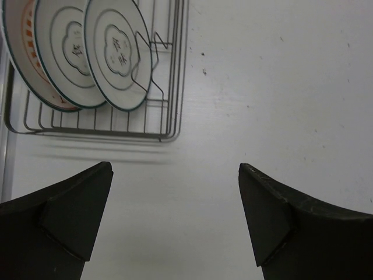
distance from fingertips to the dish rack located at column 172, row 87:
320 millimetres
